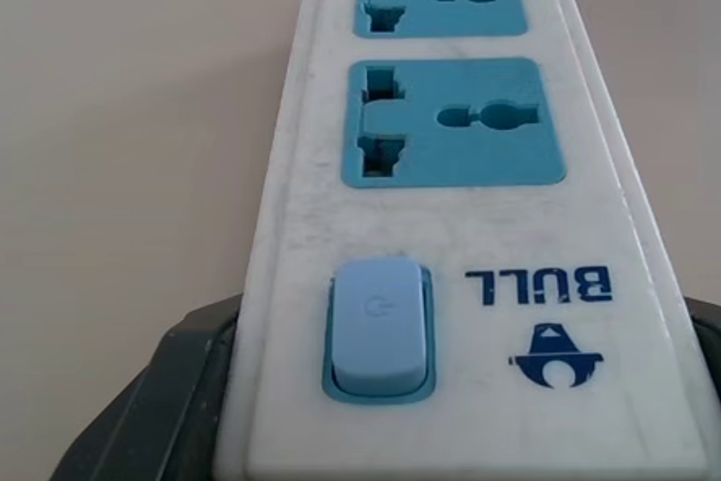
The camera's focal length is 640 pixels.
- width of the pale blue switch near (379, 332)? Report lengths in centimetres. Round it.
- 1 cm
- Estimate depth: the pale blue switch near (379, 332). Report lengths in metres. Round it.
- 0.07 m
